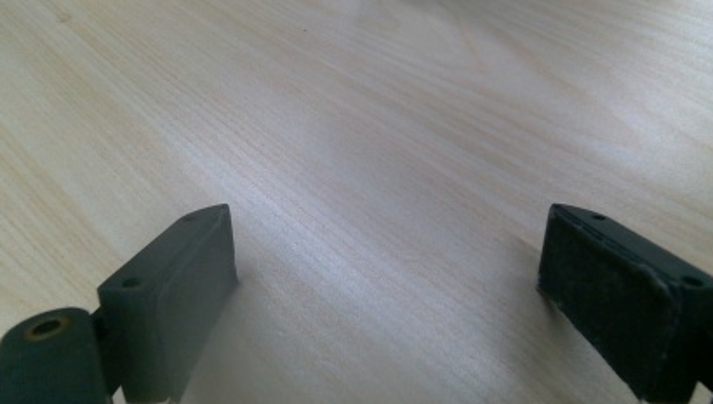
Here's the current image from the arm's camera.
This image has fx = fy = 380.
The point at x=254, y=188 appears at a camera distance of 12 centimetres.
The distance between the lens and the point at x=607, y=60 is 14 centimetres.
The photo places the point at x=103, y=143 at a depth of 12 centimetres.
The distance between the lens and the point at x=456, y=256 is 11 centimetres.
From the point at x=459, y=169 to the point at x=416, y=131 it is 2 centimetres.
